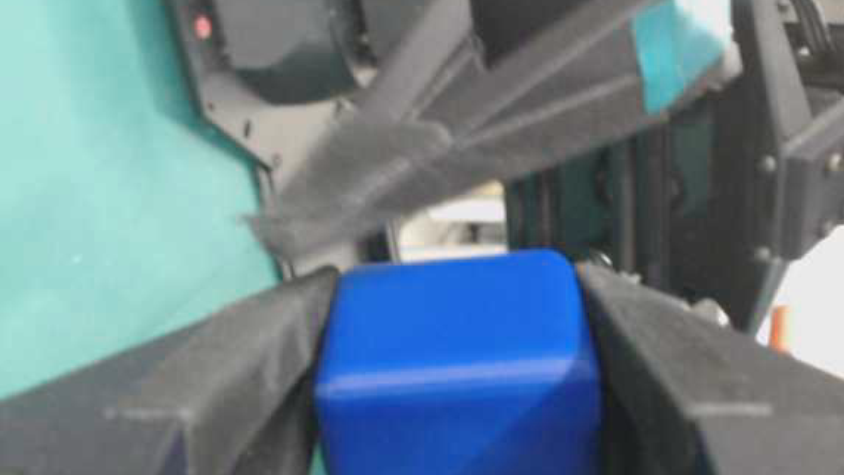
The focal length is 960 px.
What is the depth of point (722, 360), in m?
0.105
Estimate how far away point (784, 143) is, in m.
0.223
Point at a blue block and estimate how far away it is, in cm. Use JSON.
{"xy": [457, 388], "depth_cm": 13.5}
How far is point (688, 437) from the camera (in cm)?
9.5
